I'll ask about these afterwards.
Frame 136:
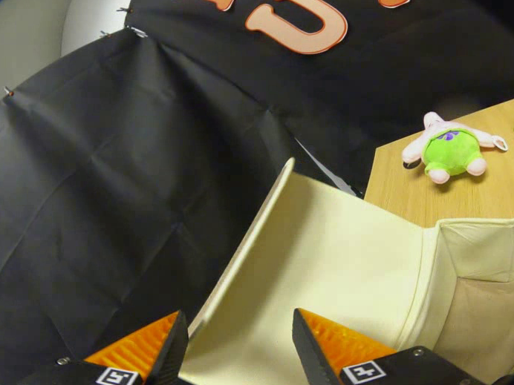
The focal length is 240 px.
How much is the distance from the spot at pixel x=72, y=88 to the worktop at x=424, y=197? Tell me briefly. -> About 129 cm.
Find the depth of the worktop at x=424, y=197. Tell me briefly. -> That's 45 cm.
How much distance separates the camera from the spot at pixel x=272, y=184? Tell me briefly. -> Its depth is about 91 cm.
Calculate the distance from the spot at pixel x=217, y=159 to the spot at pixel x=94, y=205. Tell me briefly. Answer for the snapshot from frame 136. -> About 46 cm apart.
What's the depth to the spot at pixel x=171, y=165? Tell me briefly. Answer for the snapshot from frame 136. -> Roughly 78 cm.
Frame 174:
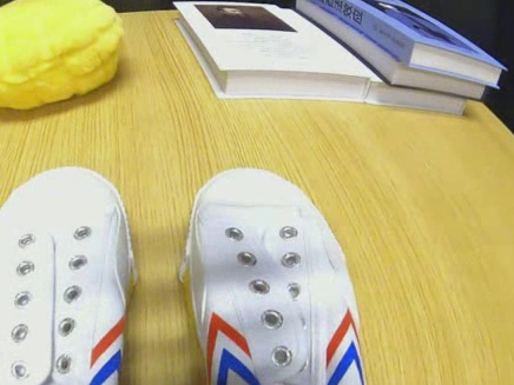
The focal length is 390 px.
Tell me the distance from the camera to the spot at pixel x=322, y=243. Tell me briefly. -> Depth: 20 cm.
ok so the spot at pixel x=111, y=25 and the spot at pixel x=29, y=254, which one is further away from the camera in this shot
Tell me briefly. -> That's the spot at pixel x=111, y=25.
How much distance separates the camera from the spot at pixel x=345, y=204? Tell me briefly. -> Somewhere near 29 cm.
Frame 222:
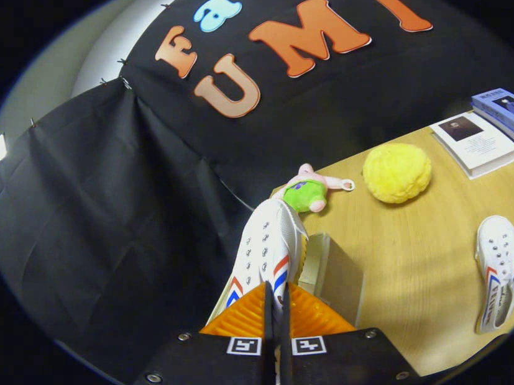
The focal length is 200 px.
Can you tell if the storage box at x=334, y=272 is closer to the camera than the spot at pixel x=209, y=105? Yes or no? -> yes
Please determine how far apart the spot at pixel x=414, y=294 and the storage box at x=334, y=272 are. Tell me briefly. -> Best guess: 18 cm.
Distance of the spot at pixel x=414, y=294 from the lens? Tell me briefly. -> The spot at pixel x=414, y=294 sits about 22 cm away.
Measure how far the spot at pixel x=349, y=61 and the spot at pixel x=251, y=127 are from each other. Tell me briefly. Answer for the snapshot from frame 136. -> It comes to 48 cm.
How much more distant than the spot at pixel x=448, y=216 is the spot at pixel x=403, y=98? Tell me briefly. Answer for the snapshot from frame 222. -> Looks like 24 cm.
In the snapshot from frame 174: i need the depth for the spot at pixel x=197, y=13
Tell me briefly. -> The camera is 48 cm from the spot at pixel x=197, y=13.
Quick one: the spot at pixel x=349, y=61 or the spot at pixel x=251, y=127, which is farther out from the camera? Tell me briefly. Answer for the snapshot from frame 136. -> The spot at pixel x=251, y=127 is the farther one.
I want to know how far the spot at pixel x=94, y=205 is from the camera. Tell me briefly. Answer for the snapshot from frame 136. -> Approximately 64 cm.
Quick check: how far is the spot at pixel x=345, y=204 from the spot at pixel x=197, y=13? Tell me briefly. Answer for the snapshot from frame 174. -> Roughly 37 cm.
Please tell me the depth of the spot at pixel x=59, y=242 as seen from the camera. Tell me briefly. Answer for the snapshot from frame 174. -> It's about 17 cm away.
